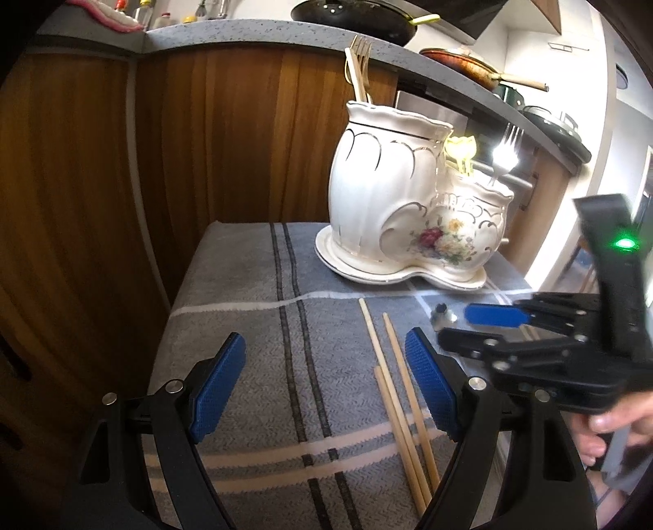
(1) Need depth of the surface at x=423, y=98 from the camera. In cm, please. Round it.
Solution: 39 cm
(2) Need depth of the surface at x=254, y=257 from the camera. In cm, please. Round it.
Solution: 24 cm
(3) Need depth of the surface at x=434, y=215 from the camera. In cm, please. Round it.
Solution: 18 cm
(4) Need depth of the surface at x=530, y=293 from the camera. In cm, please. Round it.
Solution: 26 cm
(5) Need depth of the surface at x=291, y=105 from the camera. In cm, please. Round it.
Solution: 35 cm
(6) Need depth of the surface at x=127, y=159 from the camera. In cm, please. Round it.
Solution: 29 cm
